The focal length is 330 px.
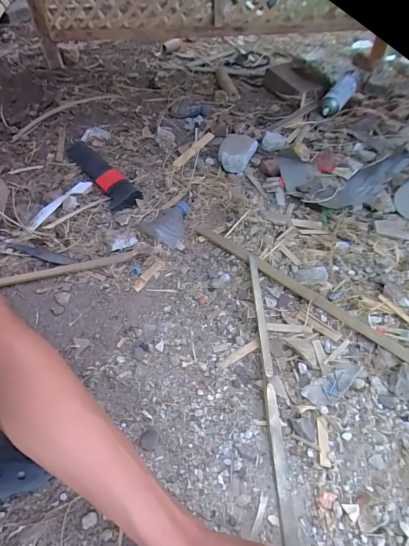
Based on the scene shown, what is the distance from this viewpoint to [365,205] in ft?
2.48

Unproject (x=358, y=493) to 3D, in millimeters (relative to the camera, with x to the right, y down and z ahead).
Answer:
(185, 264, 392)

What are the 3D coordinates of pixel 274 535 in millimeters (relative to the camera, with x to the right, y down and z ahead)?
(78, 295, 368)

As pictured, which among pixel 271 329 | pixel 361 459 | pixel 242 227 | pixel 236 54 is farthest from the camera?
pixel 236 54

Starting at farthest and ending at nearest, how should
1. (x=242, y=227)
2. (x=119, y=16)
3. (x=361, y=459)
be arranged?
(x=119, y=16) > (x=242, y=227) > (x=361, y=459)

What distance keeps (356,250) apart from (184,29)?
105.9 cm

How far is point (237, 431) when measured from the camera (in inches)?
17.42

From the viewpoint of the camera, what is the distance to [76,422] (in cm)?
30.4

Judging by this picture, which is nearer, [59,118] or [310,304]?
[310,304]

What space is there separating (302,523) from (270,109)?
1037 mm

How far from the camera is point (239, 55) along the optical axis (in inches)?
55.01

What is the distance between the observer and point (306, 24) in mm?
1111

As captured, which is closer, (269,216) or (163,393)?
(163,393)

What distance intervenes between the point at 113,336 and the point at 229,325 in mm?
190

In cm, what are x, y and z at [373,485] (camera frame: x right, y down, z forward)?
(20.4, 25.7, 39.5)

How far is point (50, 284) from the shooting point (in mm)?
585

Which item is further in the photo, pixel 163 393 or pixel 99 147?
pixel 99 147

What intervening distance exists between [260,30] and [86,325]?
3.656ft

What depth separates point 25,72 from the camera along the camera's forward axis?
1092mm

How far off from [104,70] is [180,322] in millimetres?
1034

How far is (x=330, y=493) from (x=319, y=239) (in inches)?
17.32

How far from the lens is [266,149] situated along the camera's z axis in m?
0.91

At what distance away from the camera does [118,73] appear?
3.686 ft
